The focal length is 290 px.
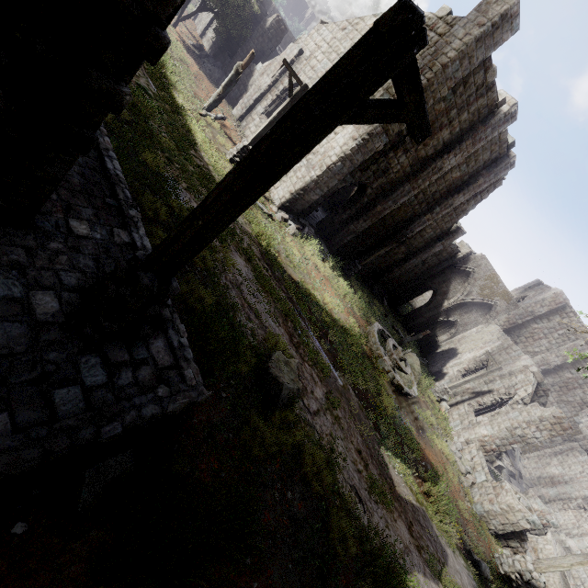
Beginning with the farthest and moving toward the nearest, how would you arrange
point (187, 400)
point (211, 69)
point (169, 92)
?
point (211, 69) > point (169, 92) > point (187, 400)

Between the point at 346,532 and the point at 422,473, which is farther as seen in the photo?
the point at 422,473

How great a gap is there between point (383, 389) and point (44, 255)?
12.1 metres

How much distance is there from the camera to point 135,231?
17.8ft

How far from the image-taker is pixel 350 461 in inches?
317

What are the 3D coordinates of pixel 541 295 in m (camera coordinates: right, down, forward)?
(23.53, 0.13, 27.94)

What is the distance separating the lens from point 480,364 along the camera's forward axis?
24875 mm

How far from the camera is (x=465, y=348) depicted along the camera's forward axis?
28.0m

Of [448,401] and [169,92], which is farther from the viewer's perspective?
[448,401]

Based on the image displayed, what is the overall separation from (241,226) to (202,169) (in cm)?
277

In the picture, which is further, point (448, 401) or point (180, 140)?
point (448, 401)

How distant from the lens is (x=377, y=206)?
18.2 meters

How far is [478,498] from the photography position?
13.8 m

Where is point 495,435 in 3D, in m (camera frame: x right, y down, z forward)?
(11.55, 8.13, 16.84)

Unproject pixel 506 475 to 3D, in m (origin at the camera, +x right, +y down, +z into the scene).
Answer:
(16.27, 13.88, 22.48)

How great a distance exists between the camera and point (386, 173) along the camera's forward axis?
656 inches

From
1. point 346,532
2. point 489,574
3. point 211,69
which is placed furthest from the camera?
point 211,69

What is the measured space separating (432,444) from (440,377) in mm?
13957

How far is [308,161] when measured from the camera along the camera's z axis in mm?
15469

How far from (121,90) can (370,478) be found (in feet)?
32.4

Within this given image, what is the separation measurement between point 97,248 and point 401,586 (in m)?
9.20

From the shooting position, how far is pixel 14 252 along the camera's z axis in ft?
12.3

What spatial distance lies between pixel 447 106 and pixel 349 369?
529 inches
